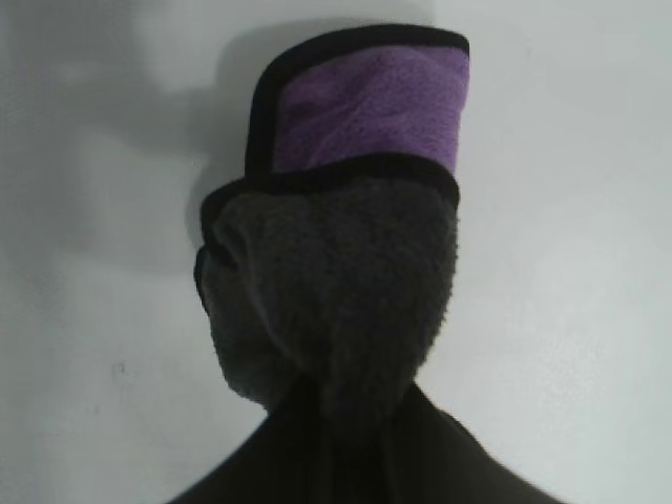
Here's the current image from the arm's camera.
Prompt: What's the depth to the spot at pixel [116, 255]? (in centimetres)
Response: Around 23 cm.

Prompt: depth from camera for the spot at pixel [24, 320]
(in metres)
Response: Looks like 0.23 m.

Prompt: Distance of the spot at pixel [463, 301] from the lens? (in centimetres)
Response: 23 cm, roughly.

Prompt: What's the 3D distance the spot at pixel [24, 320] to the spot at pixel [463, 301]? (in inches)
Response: Around 7 in, point to point.

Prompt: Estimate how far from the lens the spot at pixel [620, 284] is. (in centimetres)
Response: The spot at pixel [620, 284] sits about 23 cm away.

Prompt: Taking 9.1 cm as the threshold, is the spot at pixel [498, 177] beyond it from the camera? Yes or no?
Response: Yes.

